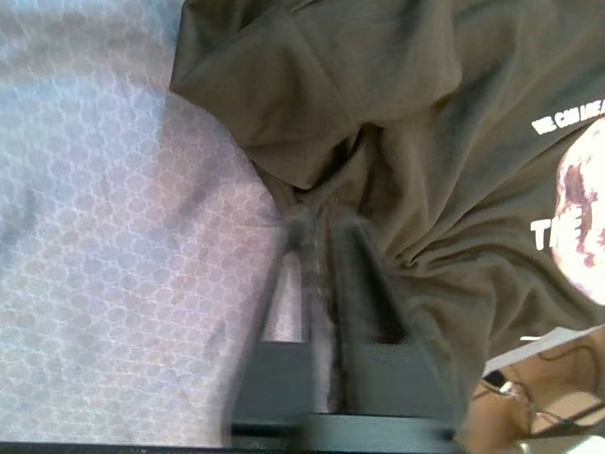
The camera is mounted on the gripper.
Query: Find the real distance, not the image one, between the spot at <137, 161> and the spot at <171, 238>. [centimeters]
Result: 3.7
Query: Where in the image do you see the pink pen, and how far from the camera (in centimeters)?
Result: not in frame
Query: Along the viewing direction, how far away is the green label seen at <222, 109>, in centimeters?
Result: not visible
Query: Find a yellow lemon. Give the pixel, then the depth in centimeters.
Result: no yellow lemon in this image
